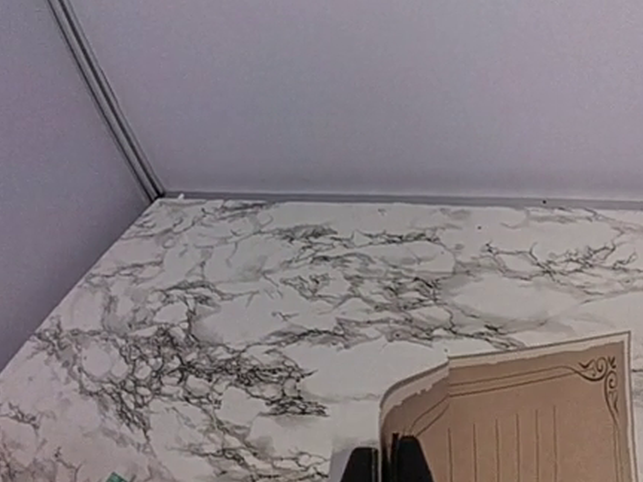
shallower of the spot at (218, 3) and the spot at (37, 310): The spot at (218, 3).
the spot at (636, 143) distance from viewpoint: 20 inches.
the spot at (295, 313) distance from lens: 23 inches.
point-to-point distance the spot at (310, 43)–the spot at (636, 143): 17 inches.
the spot at (310, 43) camera depth: 25 inches.
the spot at (218, 3) to the spot at (146, 366) dist: 19 inches.
